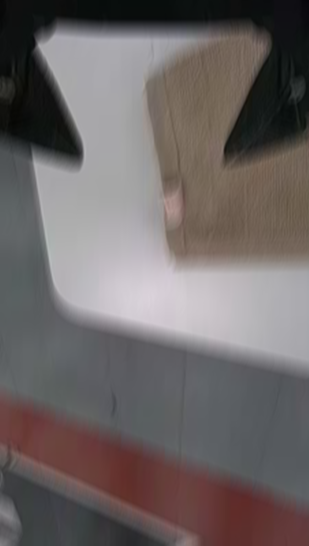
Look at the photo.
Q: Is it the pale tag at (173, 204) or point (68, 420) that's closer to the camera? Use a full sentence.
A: Of point (68, 420) and the pale tag at (173, 204), the one nearer the lens is the pale tag at (173, 204).
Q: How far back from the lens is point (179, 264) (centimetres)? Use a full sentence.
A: In camera coordinates, point (179, 264) has a depth of 30.2 centimeters.
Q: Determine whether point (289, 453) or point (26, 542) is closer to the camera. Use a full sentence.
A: Out of point (289, 453) and point (26, 542), closest to the camera is point (289, 453).
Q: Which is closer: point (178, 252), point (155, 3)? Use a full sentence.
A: Comparing how far point (178, 252) and point (155, 3) are from the camera, the nearer is point (155, 3).
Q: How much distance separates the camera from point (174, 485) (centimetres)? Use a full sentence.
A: Looking through the camera, point (174, 485) is about 188.6 centimeters away.
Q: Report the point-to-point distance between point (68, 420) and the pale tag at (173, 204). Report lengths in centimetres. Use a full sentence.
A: A string stretched from point (68, 420) to the pale tag at (173, 204) would measure 216.3 centimeters.
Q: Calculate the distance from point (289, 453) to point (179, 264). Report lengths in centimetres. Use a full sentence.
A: The straight-line distance between point (289, 453) and point (179, 264) is 156.8 centimeters.
